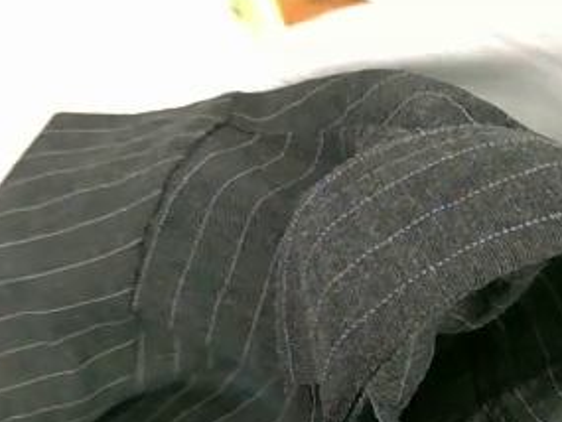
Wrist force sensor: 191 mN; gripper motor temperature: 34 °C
Tell me if the spot at (249, 342) is farther away than the shirt at (434, 227). Return JSON.
Answer:
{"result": true}
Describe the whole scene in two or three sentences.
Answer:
A dark grey garment or cloth with thin pale stripes lies rumpled across most of the view, with a seam on the left and a folded part on the right. Behind it is a bright white surface. A bit of something orange and yellow shows at the top edge.
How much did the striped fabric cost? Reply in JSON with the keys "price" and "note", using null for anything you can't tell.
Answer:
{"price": null, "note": "The price can't be told from the photo."}
Tell me the distance from the viewpoint to the spot at (200, 79). Answer in millimetres. Return JSON.
Answer:
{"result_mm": 443}
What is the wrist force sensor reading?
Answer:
191 mN
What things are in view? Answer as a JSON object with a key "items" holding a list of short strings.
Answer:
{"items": ["dark grey pinstriped cloth", "white surface", "orange and yellow object at the top edge"]}
